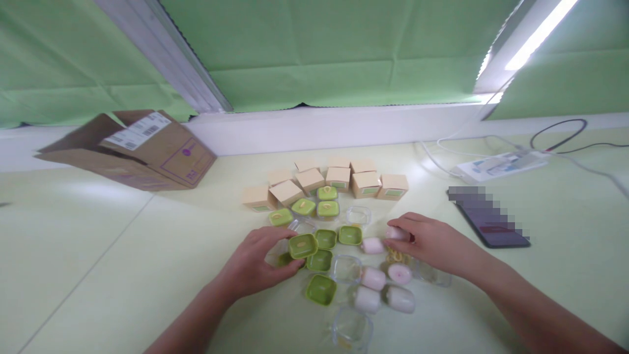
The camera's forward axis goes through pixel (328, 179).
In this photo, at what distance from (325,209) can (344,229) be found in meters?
0.07

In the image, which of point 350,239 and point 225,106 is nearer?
point 350,239

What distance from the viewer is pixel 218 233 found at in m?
0.38

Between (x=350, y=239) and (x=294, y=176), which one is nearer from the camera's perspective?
(x=350, y=239)

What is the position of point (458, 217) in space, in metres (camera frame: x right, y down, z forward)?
(0.273, 0.105, 0.336)

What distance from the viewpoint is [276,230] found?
0.823 feet

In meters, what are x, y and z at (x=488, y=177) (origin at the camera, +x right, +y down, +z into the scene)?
(0.376, -0.005, 0.376)

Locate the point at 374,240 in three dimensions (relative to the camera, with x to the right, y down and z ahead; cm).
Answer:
(8.3, 14.4, 28.5)

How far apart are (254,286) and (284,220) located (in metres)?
0.13

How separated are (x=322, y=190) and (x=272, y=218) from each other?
12.5 cm

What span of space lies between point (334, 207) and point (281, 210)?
0.10 meters

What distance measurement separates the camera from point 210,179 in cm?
45.4

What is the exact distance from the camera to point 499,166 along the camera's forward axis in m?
0.37

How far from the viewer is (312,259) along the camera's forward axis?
292 millimetres

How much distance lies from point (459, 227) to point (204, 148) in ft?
2.27

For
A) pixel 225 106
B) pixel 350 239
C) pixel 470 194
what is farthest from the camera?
pixel 225 106

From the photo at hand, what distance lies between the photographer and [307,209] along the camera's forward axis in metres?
0.33

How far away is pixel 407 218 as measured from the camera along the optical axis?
0.27m

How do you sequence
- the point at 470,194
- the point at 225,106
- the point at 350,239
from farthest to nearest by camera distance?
the point at 225,106 > the point at 470,194 > the point at 350,239

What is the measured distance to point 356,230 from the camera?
326 millimetres

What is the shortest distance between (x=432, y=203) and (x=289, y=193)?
0.32 m

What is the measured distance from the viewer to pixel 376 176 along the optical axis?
0.35 m
